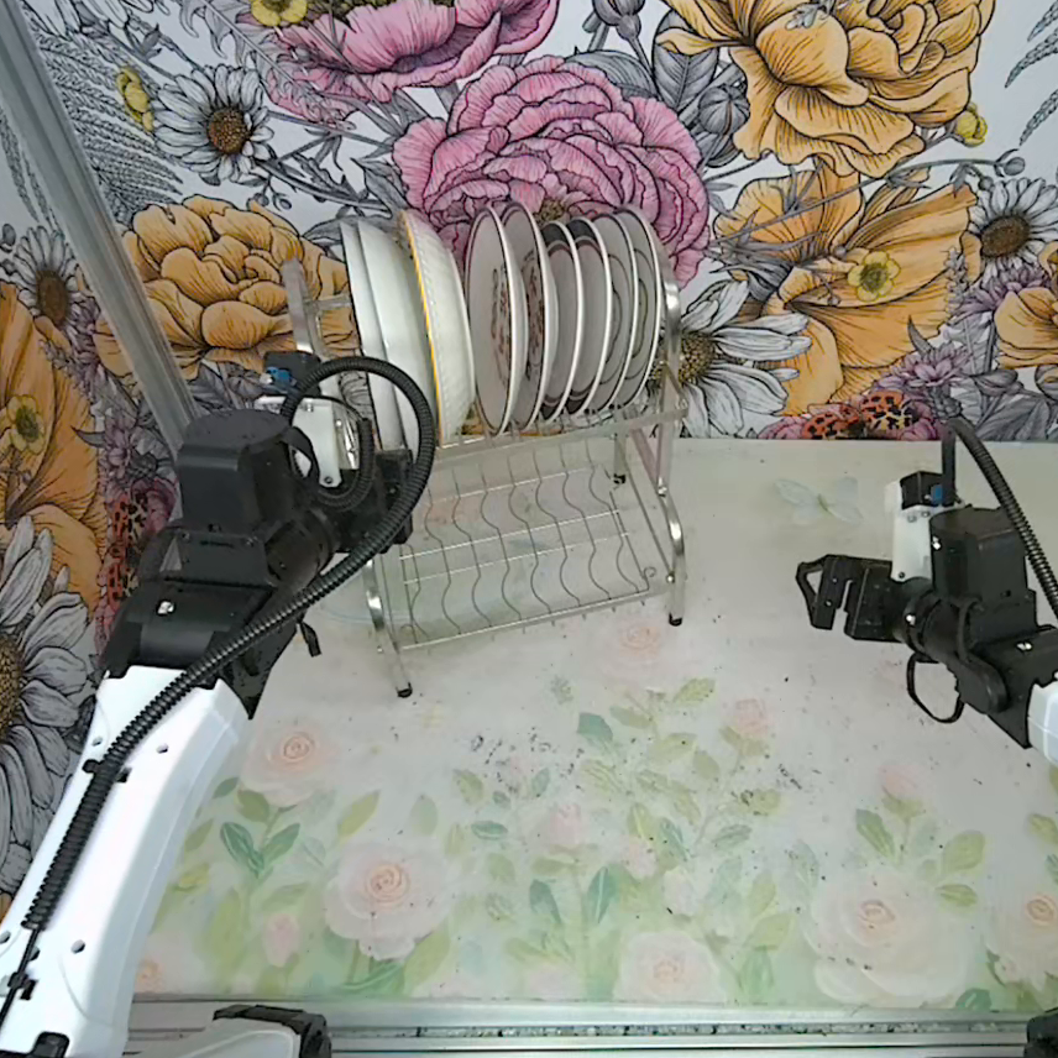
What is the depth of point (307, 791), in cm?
93.8
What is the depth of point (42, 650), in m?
0.945
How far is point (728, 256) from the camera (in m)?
1.065
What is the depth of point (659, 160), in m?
0.977
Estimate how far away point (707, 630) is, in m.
1.065
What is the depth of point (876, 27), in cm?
87.9
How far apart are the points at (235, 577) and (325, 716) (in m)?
0.477
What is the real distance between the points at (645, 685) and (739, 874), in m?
0.221
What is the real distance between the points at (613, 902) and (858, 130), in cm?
79.7
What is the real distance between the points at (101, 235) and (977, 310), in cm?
99.3
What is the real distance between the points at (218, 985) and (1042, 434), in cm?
117.3
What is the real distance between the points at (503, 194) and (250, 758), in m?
0.646
